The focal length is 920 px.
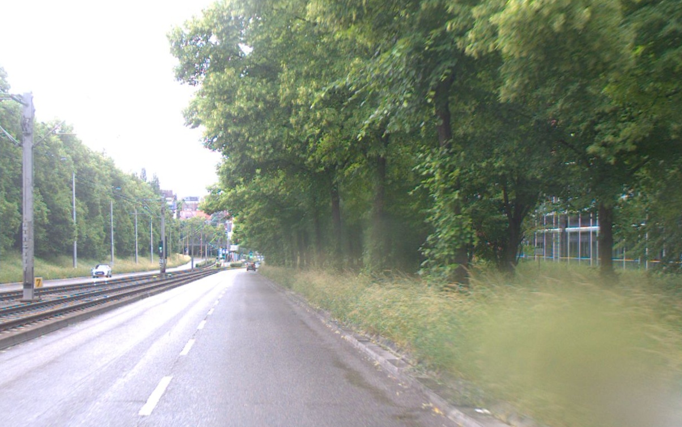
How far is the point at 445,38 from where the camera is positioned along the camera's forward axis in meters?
14.9

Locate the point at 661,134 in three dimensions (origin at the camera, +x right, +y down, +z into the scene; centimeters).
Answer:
(814, -189, 2411)

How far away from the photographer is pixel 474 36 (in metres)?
12.8

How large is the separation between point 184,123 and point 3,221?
43799mm

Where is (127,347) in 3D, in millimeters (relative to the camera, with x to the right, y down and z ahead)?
(-3780, 2262, 15949)

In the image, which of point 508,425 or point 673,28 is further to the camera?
point 673,28

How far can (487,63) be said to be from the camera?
1479 centimetres

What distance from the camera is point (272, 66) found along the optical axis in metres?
25.9

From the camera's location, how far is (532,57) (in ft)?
42.1

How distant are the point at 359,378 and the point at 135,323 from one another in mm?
11104

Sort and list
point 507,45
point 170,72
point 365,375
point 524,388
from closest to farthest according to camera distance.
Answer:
point 524,388
point 507,45
point 365,375
point 170,72

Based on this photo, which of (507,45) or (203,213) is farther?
(203,213)

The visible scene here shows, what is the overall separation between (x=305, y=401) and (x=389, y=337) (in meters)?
6.43

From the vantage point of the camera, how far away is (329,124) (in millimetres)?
23630

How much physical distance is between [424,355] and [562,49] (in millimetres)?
4722

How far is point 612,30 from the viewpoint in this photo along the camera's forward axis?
514 inches

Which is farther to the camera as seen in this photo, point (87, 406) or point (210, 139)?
point (210, 139)

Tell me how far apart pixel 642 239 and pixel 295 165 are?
16001 mm

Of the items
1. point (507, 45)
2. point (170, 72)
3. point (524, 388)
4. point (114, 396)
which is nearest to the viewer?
point (524, 388)

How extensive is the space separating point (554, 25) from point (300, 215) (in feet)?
137

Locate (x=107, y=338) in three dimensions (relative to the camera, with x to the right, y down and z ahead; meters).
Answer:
(-4.58, 2.34, 17.66)

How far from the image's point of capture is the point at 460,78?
17.7 m

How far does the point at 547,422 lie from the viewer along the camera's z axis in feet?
24.7
